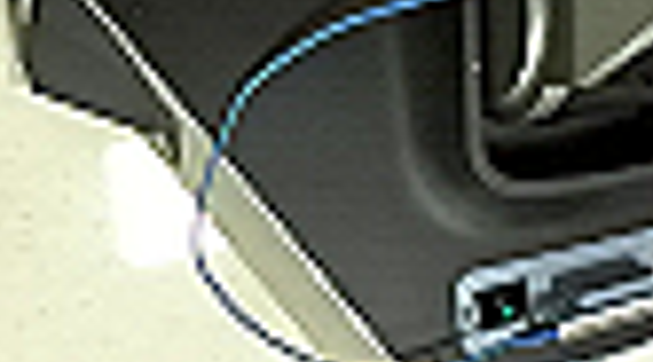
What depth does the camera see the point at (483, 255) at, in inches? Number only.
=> 18
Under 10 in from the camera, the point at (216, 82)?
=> No
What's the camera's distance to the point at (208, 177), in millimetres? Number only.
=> 402
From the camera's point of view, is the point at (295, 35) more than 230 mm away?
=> Yes
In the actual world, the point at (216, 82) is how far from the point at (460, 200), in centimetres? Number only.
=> 16
